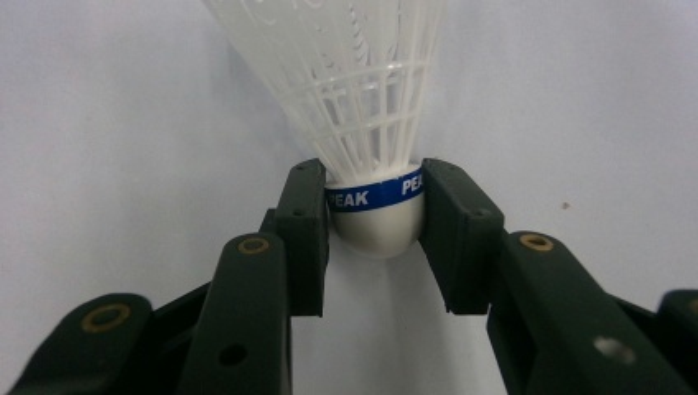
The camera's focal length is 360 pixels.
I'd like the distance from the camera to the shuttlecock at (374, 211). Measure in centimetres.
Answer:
8.7 centimetres
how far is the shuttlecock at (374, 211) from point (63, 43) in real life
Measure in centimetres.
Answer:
11.3 centimetres
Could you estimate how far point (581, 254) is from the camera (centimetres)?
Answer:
11.2 centimetres
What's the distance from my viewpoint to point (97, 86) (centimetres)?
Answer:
11.2 centimetres
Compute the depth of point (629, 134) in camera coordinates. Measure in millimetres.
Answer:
115 millimetres
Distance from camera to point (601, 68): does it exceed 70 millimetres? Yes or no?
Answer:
yes
